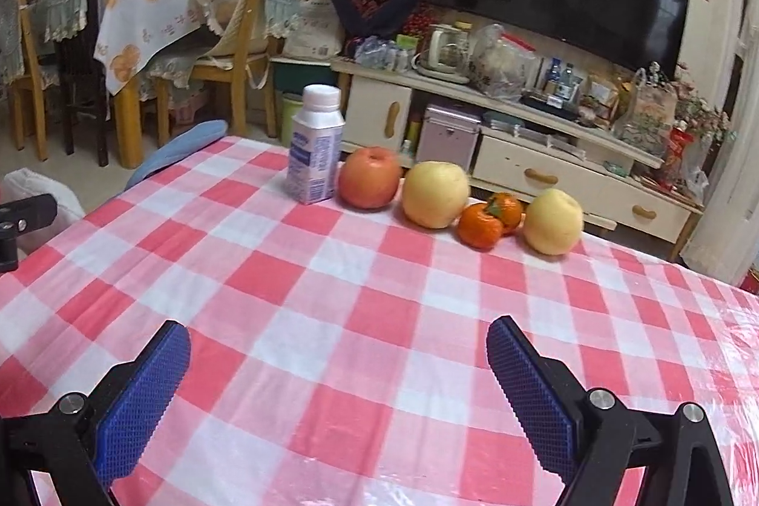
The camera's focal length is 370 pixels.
### Is the red apple narrow enough to fit in a gripper that opens to 10 centimeters?
Yes

### Is the bottle narrow enough to fit between the fingers when they open to 10 centimeters?
Yes

### From the bottle at (315,149) to the red apple at (368,176): what is the 3D move in camera-relative left/right, up/down and forward/back? Give it in cm. Count right and up and forward as positive.
[6.1, -2.7, 2.1]

